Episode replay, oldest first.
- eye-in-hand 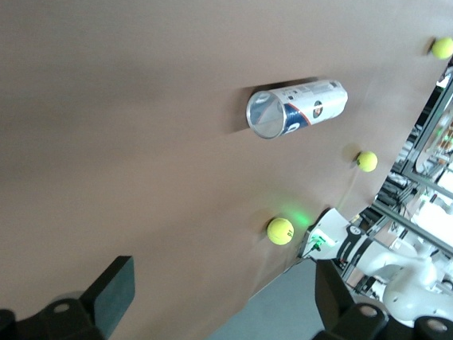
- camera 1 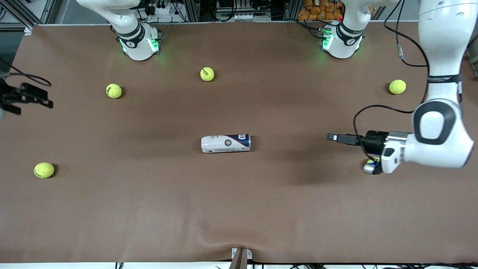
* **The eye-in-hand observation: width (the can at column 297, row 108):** 70 millimeters
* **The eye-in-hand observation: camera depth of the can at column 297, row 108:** 477 millimeters
